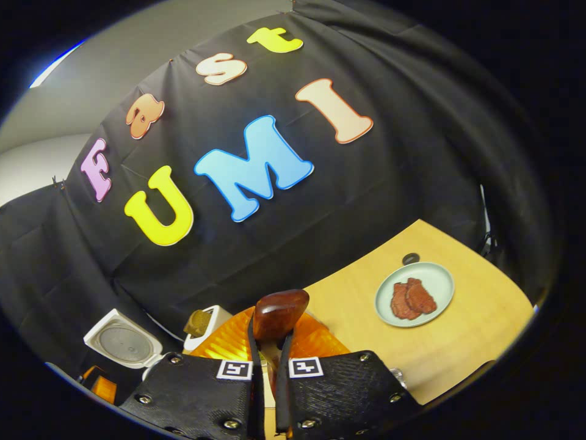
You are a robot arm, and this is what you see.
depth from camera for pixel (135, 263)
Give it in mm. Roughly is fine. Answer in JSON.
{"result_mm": 685}

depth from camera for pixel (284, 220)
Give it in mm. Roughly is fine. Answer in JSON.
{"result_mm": 699}

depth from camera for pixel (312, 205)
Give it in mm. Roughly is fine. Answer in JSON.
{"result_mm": 688}

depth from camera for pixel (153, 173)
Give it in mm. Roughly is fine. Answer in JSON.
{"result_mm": 631}

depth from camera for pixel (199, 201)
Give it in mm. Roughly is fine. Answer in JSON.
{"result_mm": 672}

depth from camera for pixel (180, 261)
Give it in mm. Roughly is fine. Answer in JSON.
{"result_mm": 715}

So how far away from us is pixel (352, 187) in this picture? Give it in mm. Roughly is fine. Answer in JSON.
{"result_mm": 673}

